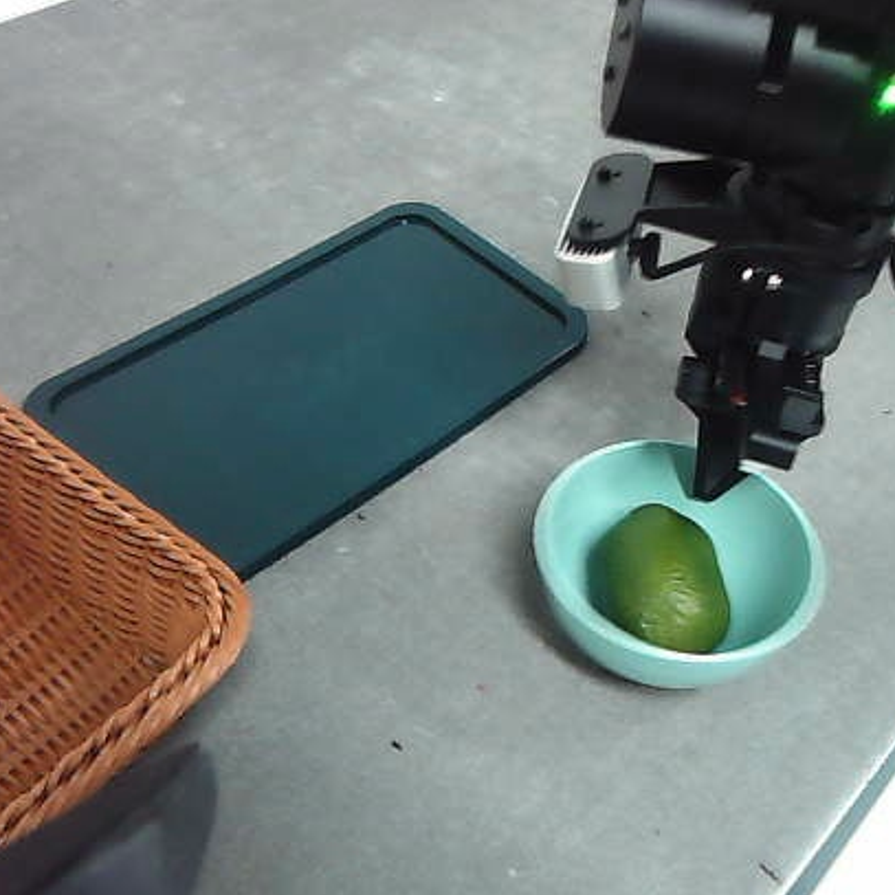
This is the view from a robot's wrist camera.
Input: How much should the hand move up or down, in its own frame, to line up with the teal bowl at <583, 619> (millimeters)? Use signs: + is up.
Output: -108
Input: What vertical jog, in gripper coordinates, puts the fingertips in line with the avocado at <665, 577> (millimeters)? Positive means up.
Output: -97
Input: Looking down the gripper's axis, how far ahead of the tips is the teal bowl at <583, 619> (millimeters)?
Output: 264
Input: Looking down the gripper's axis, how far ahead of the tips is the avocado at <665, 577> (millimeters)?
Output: 283
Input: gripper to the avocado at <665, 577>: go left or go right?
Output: right
